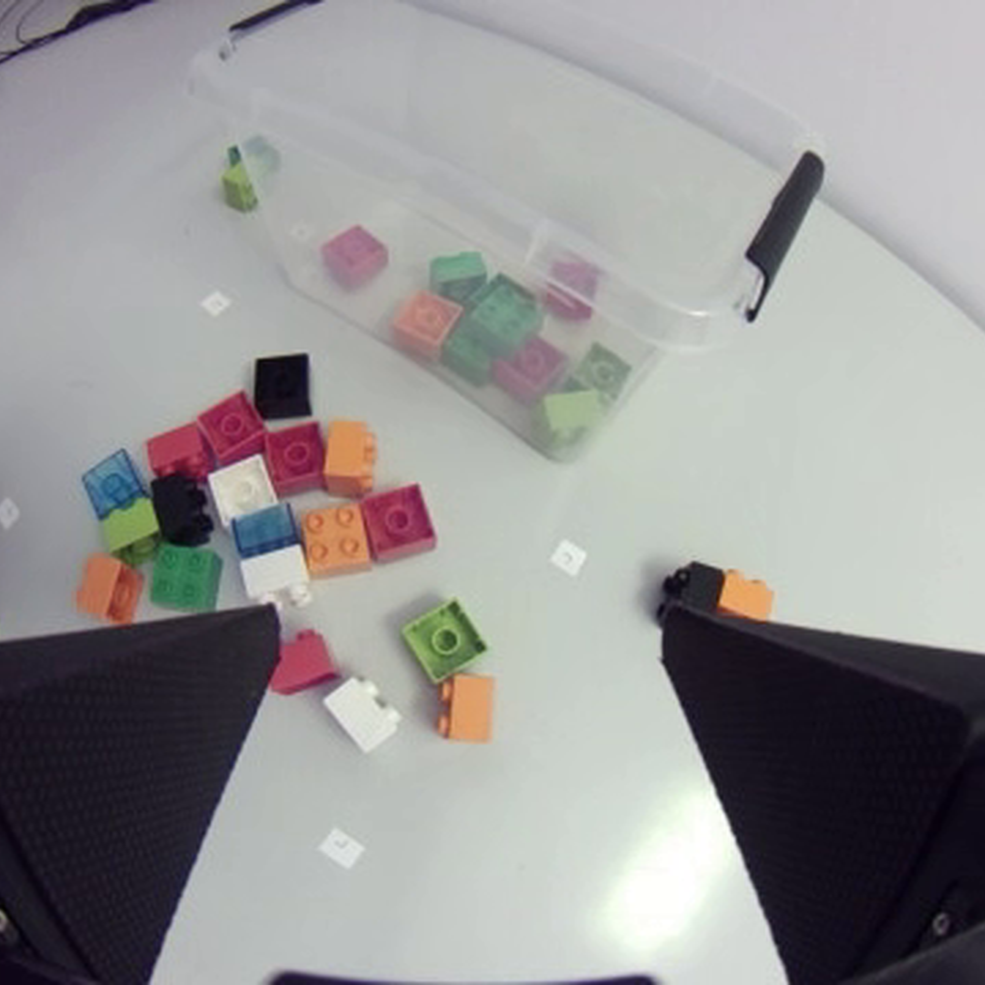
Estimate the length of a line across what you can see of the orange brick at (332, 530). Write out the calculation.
Real size ≈ 3.4 cm
Endpoints: (328, 507), (341, 572)
Size in the image = √((341 − 328)² + (572 − 507)²) = 66 px
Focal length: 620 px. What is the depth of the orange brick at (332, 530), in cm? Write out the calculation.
Distance = focal length × real size ÷ size in the image = 620 × 3.4 ÷ 66 = 31.9 cm
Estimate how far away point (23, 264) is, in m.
0.394
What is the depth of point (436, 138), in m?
0.401
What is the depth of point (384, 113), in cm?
38.0
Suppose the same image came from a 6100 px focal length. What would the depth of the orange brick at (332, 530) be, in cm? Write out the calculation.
Distance = focal length × real size ÷ size in the image = 6100 × 3.4 ÷ 66 = 314.2 cm
